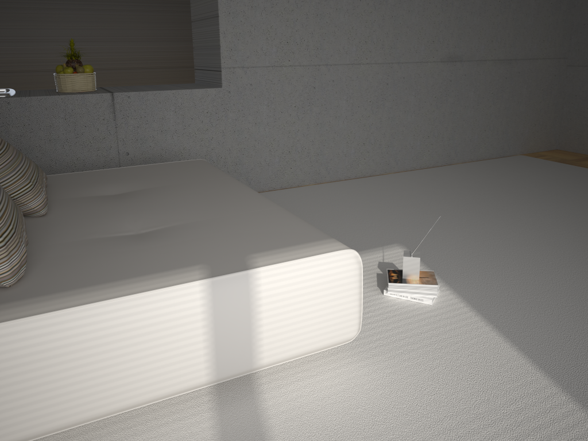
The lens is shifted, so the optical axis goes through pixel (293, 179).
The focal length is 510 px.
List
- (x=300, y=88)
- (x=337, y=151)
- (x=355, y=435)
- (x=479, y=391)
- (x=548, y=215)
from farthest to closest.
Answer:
(x=337, y=151) > (x=300, y=88) > (x=548, y=215) > (x=479, y=391) > (x=355, y=435)

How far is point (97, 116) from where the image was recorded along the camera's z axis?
4.12m

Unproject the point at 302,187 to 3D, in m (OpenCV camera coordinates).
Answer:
(0.09, 0.08, 5.07)

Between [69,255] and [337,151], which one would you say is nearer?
[69,255]

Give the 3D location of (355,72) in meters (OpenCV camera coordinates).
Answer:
(0.62, -1.09, 5.12)

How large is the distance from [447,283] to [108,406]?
6.39 ft

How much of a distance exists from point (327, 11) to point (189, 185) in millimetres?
2548

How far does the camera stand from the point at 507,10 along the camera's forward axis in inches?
231

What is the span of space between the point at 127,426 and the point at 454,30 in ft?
16.7

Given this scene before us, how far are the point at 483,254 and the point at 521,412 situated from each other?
1565 mm

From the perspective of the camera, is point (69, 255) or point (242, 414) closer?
point (242, 414)

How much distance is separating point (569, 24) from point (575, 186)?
2.59m

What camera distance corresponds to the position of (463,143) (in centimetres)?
599

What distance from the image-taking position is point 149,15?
314 inches

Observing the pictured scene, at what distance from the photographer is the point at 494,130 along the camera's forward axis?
243 inches

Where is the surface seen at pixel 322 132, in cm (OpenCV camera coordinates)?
(29, -48, 510)

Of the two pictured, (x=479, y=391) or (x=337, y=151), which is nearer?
(x=479, y=391)

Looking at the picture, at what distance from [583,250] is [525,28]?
3599 mm

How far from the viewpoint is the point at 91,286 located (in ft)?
5.91

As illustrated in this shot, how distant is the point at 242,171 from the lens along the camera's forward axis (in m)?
4.79

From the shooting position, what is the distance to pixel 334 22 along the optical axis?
16.1 feet

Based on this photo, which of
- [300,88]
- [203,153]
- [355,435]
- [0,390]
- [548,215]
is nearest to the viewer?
[0,390]

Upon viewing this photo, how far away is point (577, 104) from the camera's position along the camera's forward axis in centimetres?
645
